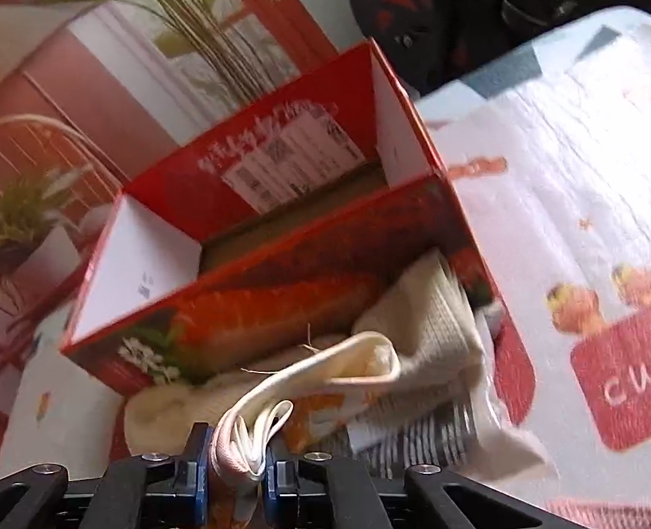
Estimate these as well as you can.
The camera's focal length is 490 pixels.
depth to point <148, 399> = 369 millimeters
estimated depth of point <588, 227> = 338 millimeters
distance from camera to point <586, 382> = 270 millimeters
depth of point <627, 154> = 358 millimeters
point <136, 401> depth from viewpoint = 373 millimeters
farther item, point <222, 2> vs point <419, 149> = point <222, 2>
